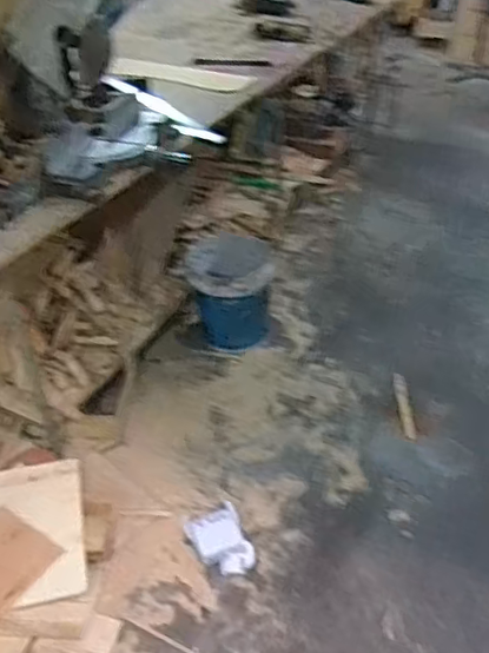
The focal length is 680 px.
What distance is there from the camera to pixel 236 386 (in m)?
2.10

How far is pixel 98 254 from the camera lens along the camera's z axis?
80.77 inches

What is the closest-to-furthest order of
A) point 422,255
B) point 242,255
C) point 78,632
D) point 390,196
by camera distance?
point 78,632 < point 242,255 < point 422,255 < point 390,196

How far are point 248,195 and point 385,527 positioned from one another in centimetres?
129.2

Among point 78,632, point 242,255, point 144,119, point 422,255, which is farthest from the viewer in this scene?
point 422,255

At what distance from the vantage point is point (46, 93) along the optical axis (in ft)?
5.47

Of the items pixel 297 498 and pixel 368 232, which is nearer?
pixel 297 498

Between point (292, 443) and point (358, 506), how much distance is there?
0.27 m

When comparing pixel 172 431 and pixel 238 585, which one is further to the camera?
pixel 172 431

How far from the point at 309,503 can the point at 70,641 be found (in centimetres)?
66.4

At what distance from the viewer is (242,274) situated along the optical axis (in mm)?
2211

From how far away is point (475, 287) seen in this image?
2381 millimetres

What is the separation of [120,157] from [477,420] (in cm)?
120.1

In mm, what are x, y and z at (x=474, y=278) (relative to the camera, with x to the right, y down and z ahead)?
(824, -171, 2418)

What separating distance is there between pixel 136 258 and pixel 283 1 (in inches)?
49.84

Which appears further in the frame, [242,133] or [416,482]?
[242,133]

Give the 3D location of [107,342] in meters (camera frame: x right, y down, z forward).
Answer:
(-0.396, 0.046, 1.983)

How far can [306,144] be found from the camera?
8.775ft

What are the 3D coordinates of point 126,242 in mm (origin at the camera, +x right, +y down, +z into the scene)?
(-355, -254, 2064)

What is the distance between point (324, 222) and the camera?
268.4 centimetres

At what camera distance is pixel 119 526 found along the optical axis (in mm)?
1709

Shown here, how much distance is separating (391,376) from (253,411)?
45.0cm

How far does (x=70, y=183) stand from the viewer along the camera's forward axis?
5.027 feet
